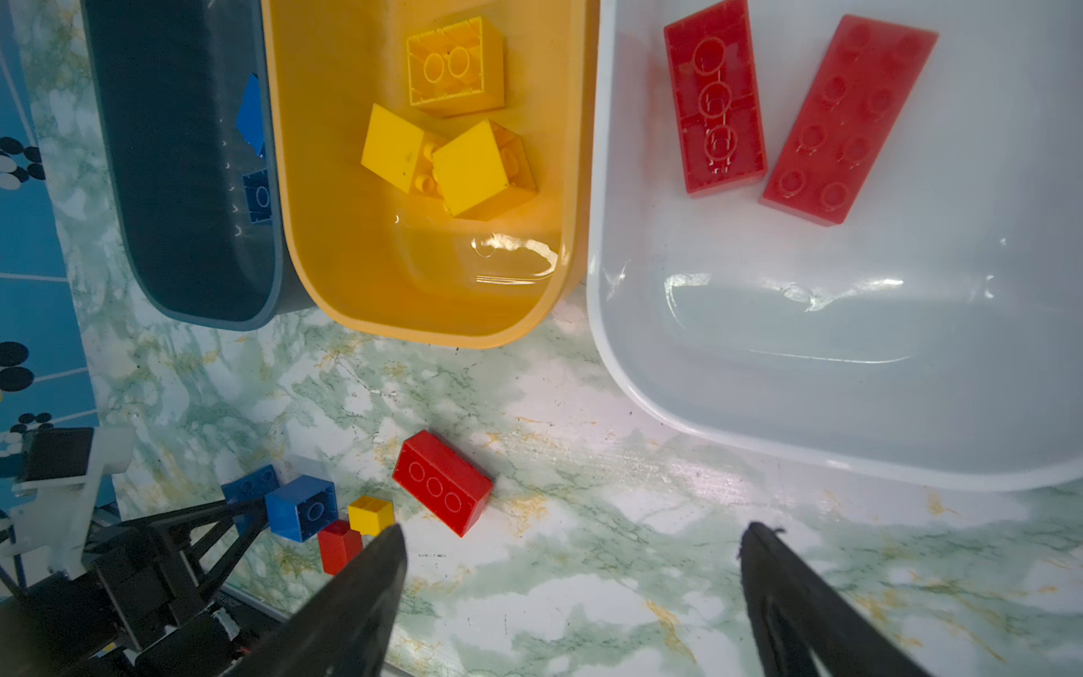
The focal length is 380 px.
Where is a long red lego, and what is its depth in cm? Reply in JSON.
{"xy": [877, 55], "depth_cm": 13.6}
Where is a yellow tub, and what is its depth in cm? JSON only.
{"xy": [412, 273], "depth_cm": 24.8}
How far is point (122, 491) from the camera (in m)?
0.478
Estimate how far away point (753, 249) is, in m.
0.177
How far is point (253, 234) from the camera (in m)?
0.304
